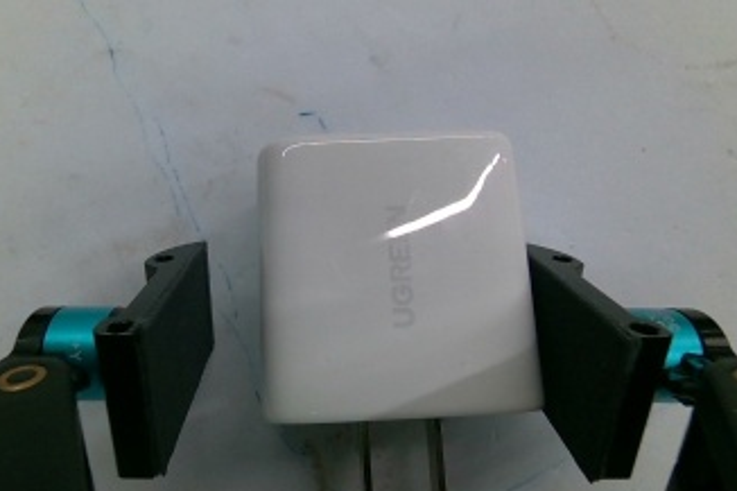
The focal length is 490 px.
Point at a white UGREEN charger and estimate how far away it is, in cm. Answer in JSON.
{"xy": [399, 340], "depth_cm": 7.8}
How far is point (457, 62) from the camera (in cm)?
11.9
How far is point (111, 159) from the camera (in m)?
0.113
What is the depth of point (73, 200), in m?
0.111
